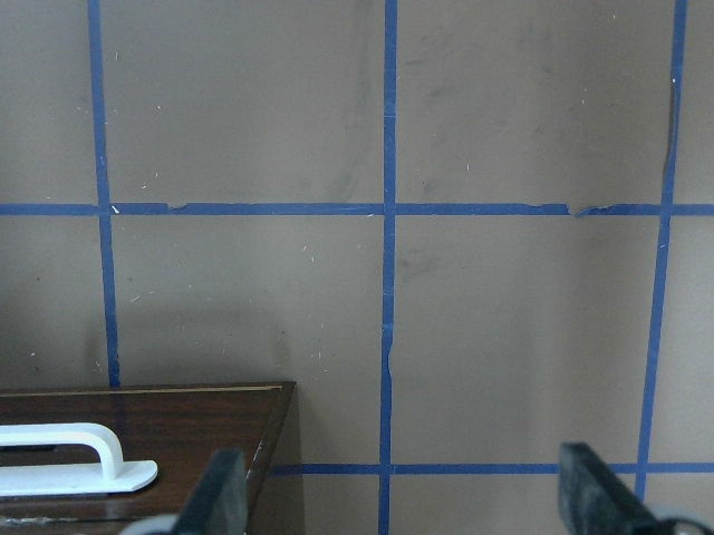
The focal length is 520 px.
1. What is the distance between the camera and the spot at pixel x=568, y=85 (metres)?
0.428 metres.
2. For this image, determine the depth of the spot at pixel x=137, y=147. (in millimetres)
434 millimetres.
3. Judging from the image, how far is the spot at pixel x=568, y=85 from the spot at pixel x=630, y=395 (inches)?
11.0 inches.
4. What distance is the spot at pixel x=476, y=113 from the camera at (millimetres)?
431 millimetres.
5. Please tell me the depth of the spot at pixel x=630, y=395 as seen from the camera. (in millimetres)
468 millimetres.
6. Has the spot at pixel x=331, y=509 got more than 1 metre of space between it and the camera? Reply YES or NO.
NO.
